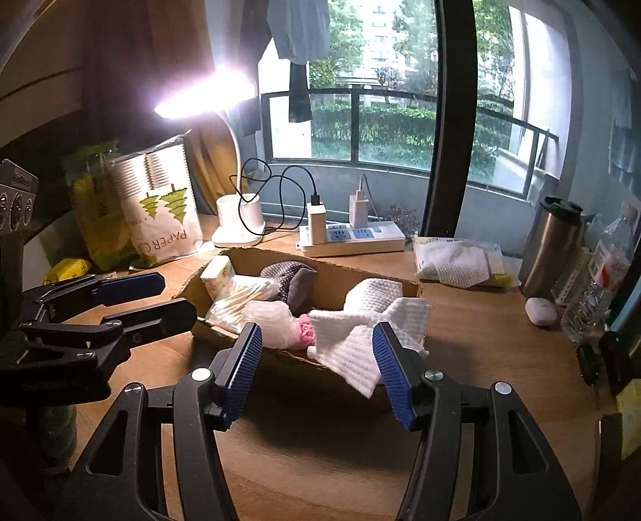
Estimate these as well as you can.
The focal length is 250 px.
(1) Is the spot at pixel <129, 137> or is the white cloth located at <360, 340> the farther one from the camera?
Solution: The spot at pixel <129, 137> is the farther one.
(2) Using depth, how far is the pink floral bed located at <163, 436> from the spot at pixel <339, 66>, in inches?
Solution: I can't tell, because I don't see any pink floral bed.
